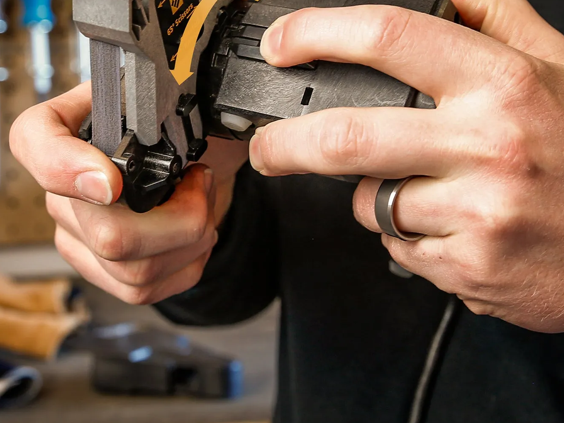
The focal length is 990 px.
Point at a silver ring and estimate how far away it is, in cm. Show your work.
Position in the image: (388, 209)
Opposite edges: (384, 179), (401, 240)
Apparent span = √((401 - 384)² + (240 - 179)²) = 63 px
Physical span ≈ 2.2 cm
Depth = focal length · physical span / apparent span = 990 · 2.2 / 63 = 34.6 cm
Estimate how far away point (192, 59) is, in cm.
36.9
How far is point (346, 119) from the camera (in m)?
0.334
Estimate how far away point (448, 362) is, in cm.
47.6
